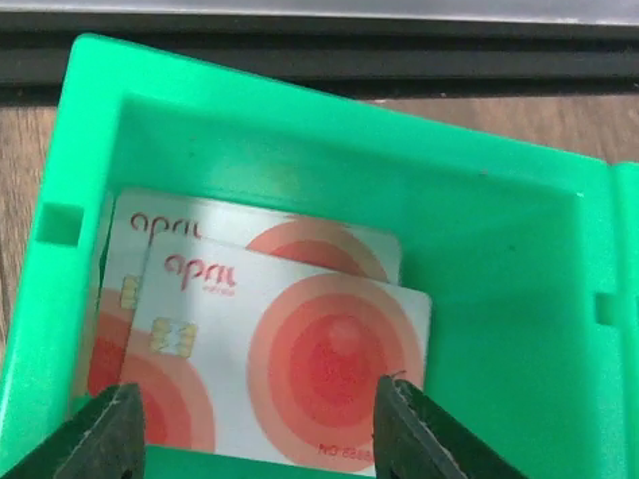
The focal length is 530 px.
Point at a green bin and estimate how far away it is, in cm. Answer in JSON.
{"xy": [542, 251], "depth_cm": 12.6}
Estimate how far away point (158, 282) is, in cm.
14.3
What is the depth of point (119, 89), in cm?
9.5
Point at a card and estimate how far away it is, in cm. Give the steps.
Position in the image: (258, 358)
Edge pixels: (253, 457), (297, 264)
Size in the image = sqrt((297 - 253)^2 + (457 - 264)^2) = 198 px
Actual size: about 5.4 cm
Distance from the camera = focal length * actual size / size in the image = 530 * 5.4 / 198 = 14.5 cm
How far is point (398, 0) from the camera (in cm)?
26.4
